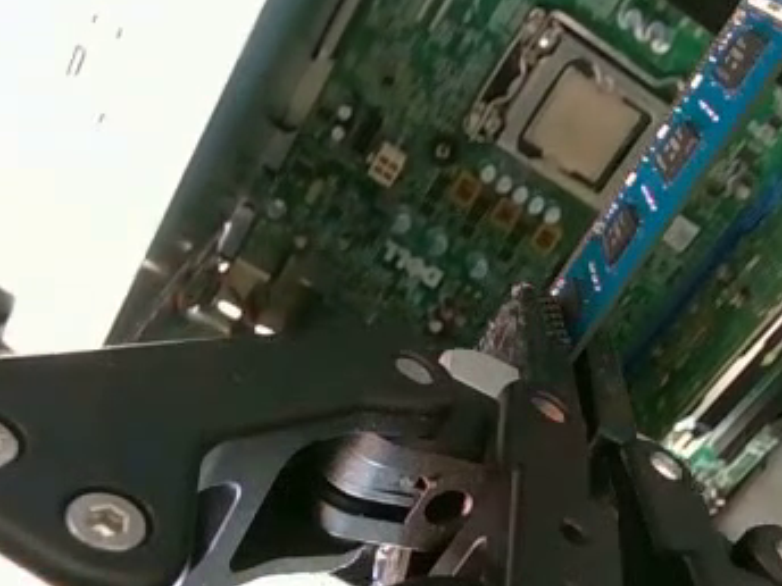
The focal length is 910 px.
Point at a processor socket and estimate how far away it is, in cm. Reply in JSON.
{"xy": [569, 105], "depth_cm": 32.7}
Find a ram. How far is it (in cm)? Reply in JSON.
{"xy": [694, 116], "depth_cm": 15.1}
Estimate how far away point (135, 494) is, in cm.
7.9
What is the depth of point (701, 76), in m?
0.152
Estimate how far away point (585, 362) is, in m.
0.151
